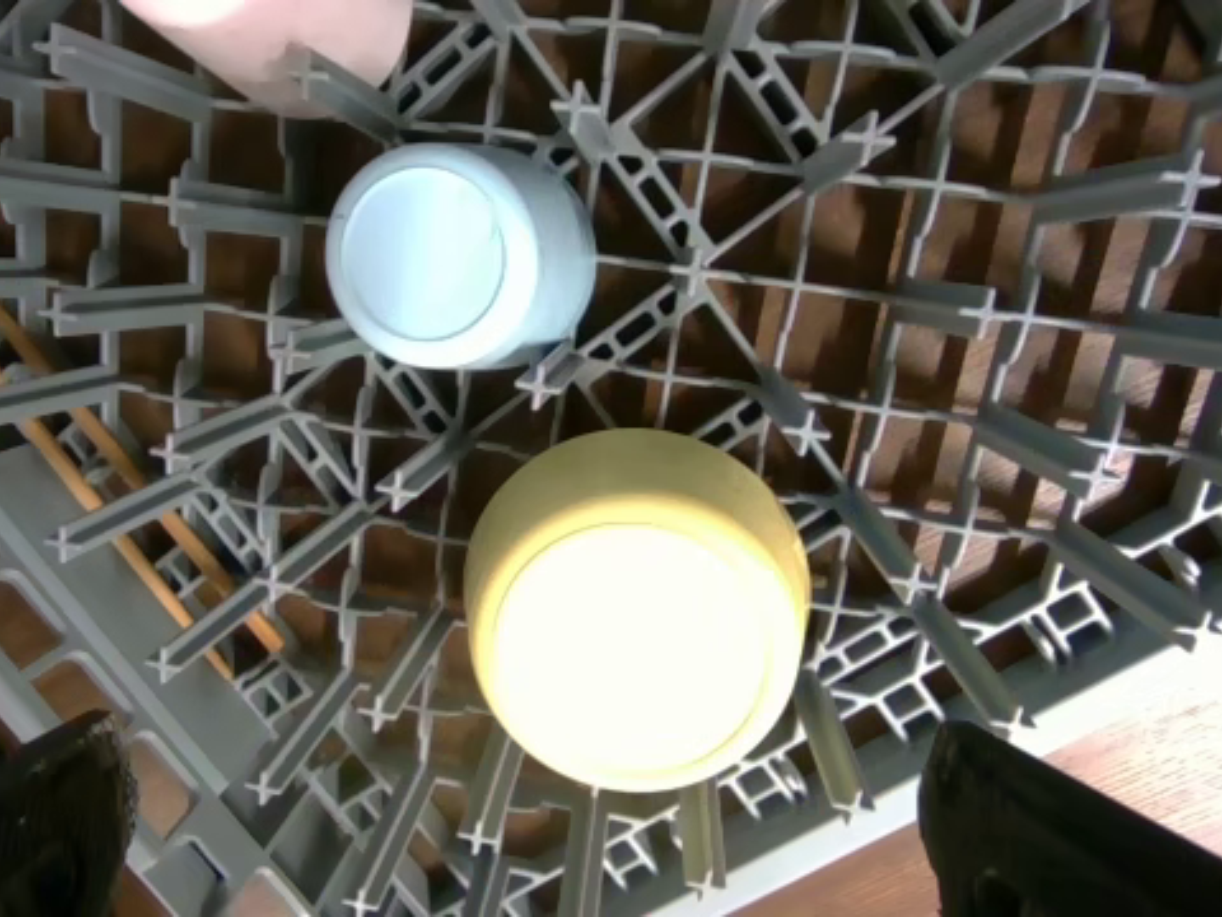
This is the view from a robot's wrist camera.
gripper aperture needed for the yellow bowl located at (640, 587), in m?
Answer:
Roughly 0.100 m
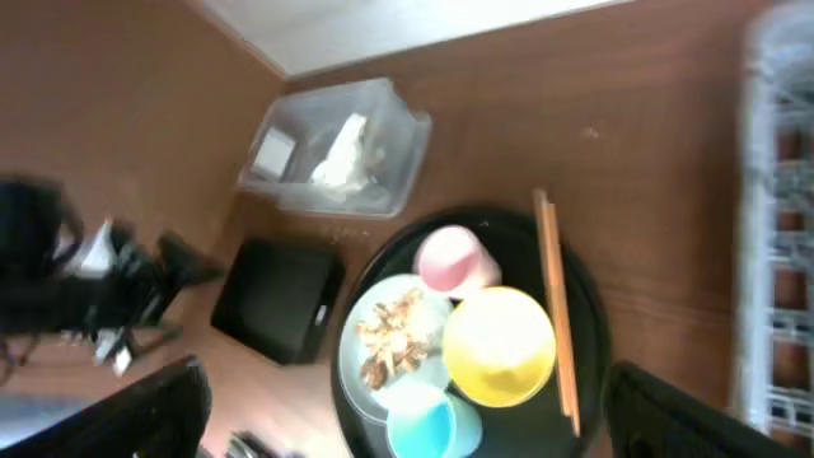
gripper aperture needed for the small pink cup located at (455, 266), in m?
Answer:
Roughly 0.073 m
